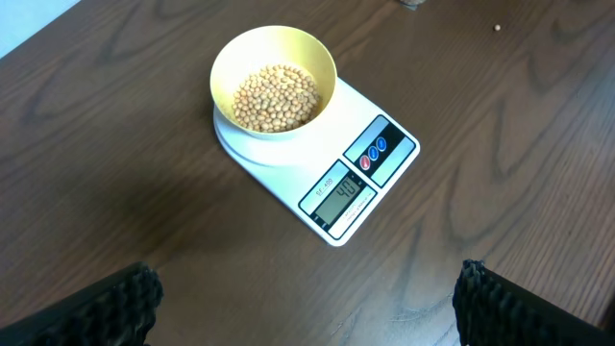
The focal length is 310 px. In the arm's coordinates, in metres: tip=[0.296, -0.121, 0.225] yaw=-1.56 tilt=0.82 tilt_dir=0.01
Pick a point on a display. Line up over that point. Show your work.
Display: pixel (338, 200)
Where the gripper would land: (307, 288)
Offset right in the picture: about 0.031 m
Offset up in the picture: about 0.087 m
Picture right, in the arm's axes = (cos(yaw), sin(yaw)) = (cos(-1.56), sin(-1.56)) = (0.011, -1.000)
Picture up, in the arm's axes = (-sin(yaw), cos(yaw)) = (1.000, 0.011)
Move = offset right * picture right + offset up * picture up = 0.031 * (0.011, -1.000) + 0.087 * (1.000, 0.011) = (0.087, -0.030) m
Target = tip + move = (0.296, -0.121) + (0.087, -0.030) = (0.383, -0.151) m
Distance to move = sqrt(0.087^2 + (-0.030)^2) = 0.092 m
Lined up to begin with (within 0.02 m)? 0.092 >= 0.02, so no
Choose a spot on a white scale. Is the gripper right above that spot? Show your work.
White scale: pixel (330, 171)
Where the gripper would land: (307, 288)
Offset right in the picture: about 0.022 m
Offset up in the picture: about 0.117 m
Picture right, in the arm's axes = (cos(yaw), sin(yaw)) = (cos(-1.56), sin(-1.56)) = (0.011, -1.000)
Picture up, in the arm's axes = (-sin(yaw), cos(yaw)) = (1.000, 0.011)
Move = offset right * picture right + offset up * picture up = 0.022 * (0.011, -1.000) + 0.117 * (1.000, 0.011) = (0.117, -0.021) m
Target = tip + move = (0.296, -0.121) + (0.117, -0.021) = (0.413, -0.142) m
Distance to move = sqrt(0.117^2 + (-0.021)^2) = 0.119 m
Lined up (within 0.02 m)? 0.119 >= 0.02, so no
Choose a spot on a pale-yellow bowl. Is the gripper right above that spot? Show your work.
Pale-yellow bowl: pixel (270, 44)
Where the gripper would land: (307, 288)
Offset right in the picture: about -0.040 m
Offset up in the picture: about 0.238 m
Picture right, in the arm's axes = (cos(yaw), sin(yaw)) = (cos(-1.56), sin(-1.56)) = (0.011, -1.000)
Picture up, in the arm's axes = (-sin(yaw), cos(yaw)) = (1.000, 0.011)
Move = offset right * picture right + offset up * picture up = -0.040 * (0.011, -1.000) + 0.238 * (1.000, 0.011) = (0.238, 0.043) m
Target = tip + move = (0.296, -0.121) + (0.238, 0.043) = (0.534, -0.078) m
Distance to move = sqrt(0.238^2 + 0.043^2) = 0.242 m
Lined up (within 0.02 m)? 0.242 >= 0.02, so no
